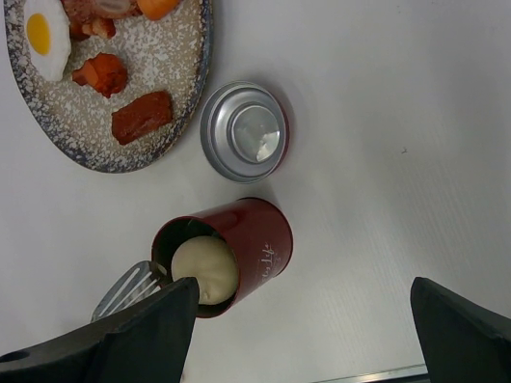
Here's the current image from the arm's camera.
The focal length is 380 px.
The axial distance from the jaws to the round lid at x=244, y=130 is 22.7 centimeters.
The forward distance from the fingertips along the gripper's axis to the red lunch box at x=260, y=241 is 11.7 centimeters.
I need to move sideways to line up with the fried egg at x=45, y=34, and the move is 26.7 centimeters left.
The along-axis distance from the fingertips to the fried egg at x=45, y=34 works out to 32.7 centimeters.
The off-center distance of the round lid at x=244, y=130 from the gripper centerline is 5.8 centimeters left.
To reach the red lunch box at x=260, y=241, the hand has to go left.
